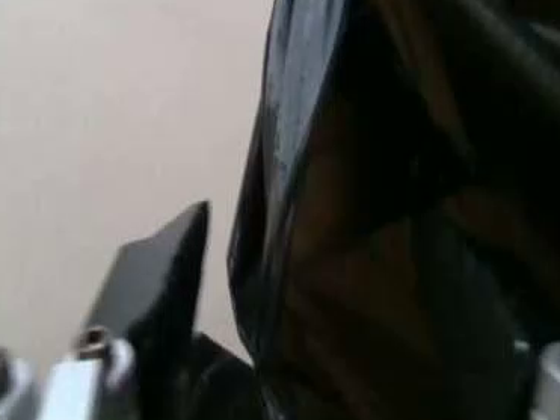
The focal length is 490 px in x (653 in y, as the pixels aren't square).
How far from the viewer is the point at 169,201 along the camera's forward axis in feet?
1.87

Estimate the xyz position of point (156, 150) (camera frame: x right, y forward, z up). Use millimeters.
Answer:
(-151, 600, 54)

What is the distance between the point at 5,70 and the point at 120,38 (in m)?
0.16

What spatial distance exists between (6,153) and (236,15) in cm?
46.0

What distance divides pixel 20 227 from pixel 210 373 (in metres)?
0.21

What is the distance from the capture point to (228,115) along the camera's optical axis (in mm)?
711

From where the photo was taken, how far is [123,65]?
637 millimetres

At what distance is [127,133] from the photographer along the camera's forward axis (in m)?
0.59

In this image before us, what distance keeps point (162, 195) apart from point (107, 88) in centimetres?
12.8

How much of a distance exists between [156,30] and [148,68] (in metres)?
0.07

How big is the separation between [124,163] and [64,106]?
0.08m

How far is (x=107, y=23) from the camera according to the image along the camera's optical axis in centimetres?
65.9

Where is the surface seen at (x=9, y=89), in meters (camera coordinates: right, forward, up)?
(-0.288, 0.521, 0.096)

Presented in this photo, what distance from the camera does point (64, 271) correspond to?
45.8 cm

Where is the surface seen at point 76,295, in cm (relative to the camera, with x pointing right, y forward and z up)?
(-19.1, 45.4, -6.0)

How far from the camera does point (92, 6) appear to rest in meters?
0.66

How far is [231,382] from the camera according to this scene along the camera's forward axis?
16.12 inches

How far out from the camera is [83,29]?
0.63m
